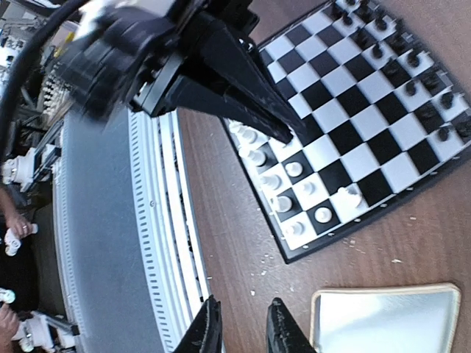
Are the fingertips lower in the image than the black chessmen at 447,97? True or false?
True.
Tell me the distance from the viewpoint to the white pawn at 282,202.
Around 27.3cm.
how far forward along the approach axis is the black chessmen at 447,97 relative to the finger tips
Around 14.9cm.
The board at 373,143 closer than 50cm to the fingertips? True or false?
True.
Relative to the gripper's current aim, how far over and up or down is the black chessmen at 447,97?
Right 22.0cm and up 8.5cm.
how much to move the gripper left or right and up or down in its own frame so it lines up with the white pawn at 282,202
Right 4.5cm and down 5.1cm.
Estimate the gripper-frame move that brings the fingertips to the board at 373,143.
Right 14.0cm, up 2.2cm and forward 16.9cm.
